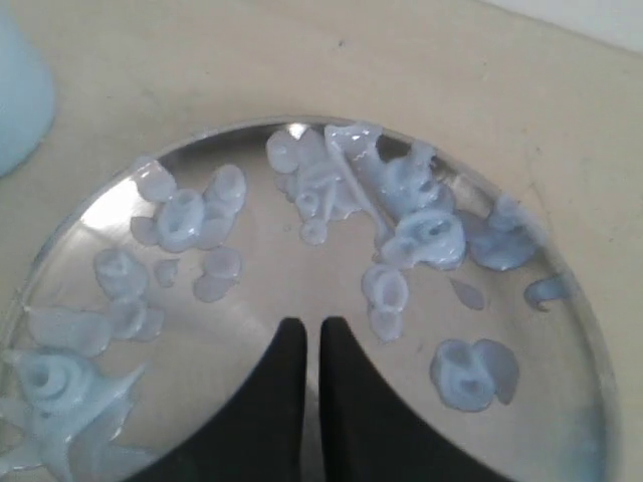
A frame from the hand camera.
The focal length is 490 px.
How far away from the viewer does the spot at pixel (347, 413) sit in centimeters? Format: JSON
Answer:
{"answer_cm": 7.6}
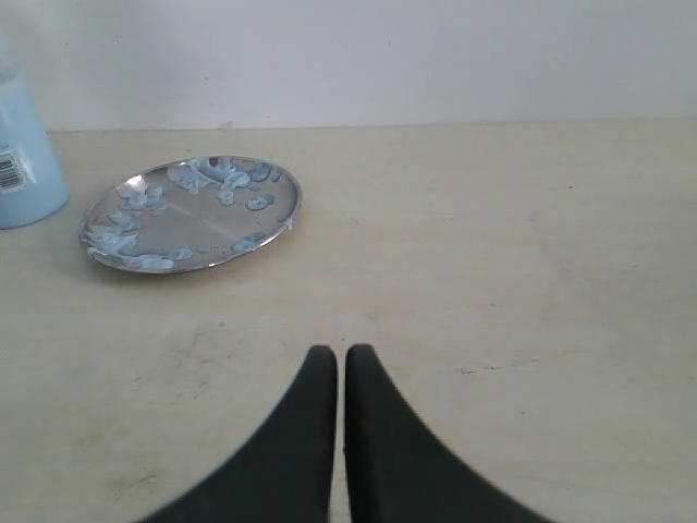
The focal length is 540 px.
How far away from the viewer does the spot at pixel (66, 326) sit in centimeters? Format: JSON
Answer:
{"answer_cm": 39.7}
